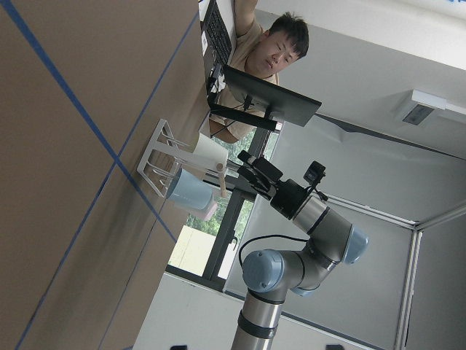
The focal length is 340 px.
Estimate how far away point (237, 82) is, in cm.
103.5
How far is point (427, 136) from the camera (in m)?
2.833
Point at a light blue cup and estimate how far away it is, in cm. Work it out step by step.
Location: (186, 191)
Edge pixels: (171, 181), (209, 203)
Apparent size = √((209 − 171)² + (203 − 181)²) = 44 px
Physical size ≈ 9.7 cm
Distance from the camera = focal length × physical size / apparent size = 340 × 9.7 / 44 = 75.0 cm
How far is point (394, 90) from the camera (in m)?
2.474
